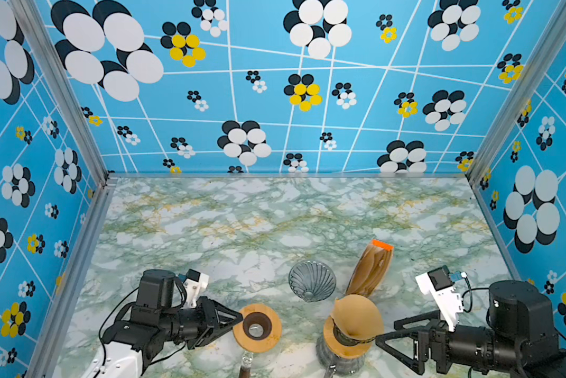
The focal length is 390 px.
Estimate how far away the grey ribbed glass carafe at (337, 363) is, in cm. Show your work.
Real size ~ 9.4 cm
Opposite edges: (315, 356), (359, 370)
Size in pixels = sqrt((359 - 315)**2 + (370 - 356)**2) = 46 px
Depth = focal length * real size / size in pixels = 390 * 9.4 / 46 = 79.7 cm
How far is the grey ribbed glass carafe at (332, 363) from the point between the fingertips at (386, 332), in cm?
19.6
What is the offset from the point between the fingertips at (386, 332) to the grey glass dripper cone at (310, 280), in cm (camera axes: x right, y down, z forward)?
-9.0, -3.0, 30.5
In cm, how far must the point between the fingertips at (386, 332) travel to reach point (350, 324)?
14.7
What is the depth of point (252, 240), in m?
1.08
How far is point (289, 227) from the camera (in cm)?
110.1
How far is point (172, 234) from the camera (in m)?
1.09
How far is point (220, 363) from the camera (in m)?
0.87
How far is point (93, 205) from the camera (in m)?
1.22
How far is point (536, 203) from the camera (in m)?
1.00
